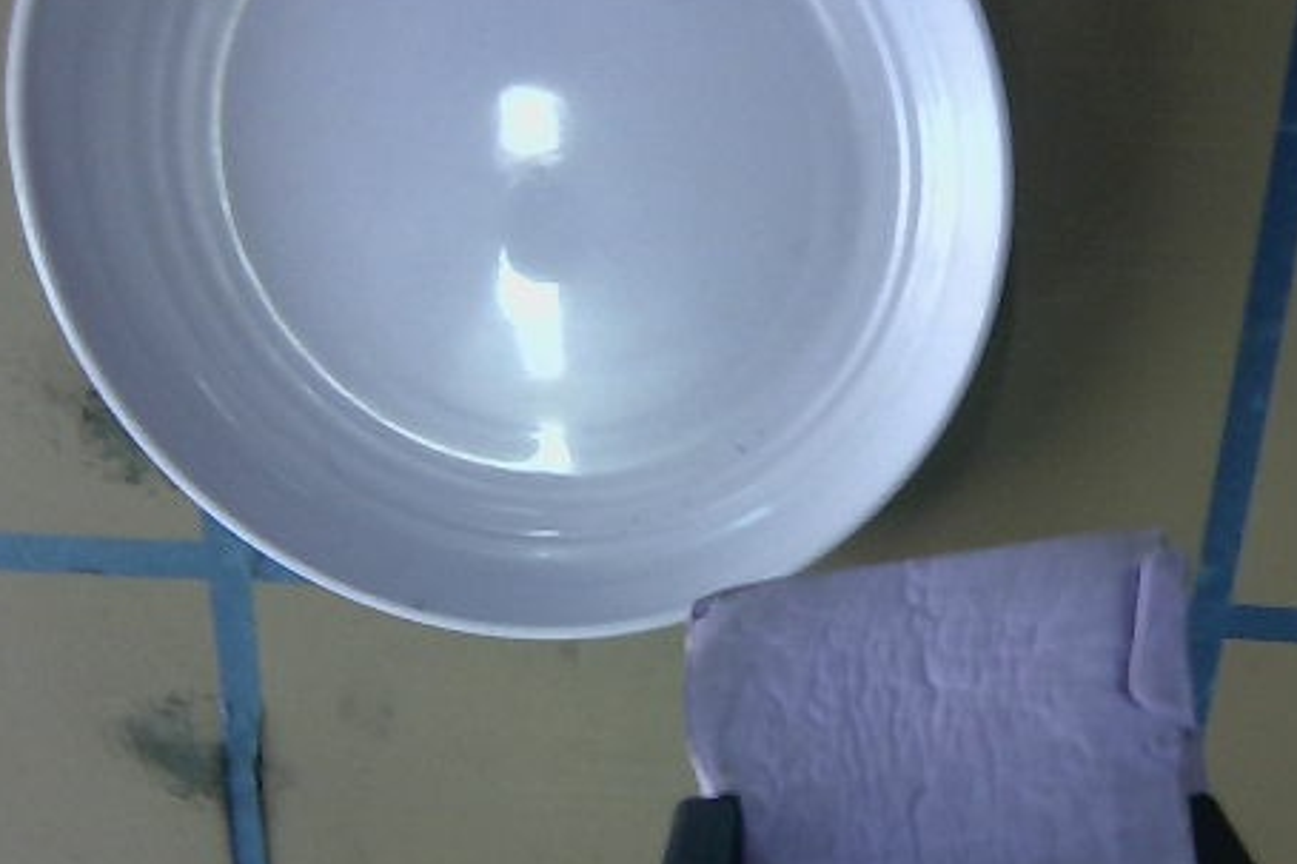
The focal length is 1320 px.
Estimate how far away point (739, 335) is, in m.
0.298
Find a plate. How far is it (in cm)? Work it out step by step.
Pixel: (511, 138)
Edge pixels: (15, 173), (1007, 173)
Size in pixels = 1007 - 15 = 992 px
True size ≈ 19.7 cm
Distance from the camera = focal length × true size / size in pixels = 1320 × 19.7 / 992 = 26.2 cm
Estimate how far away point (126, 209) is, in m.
0.272
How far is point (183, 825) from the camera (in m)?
0.340
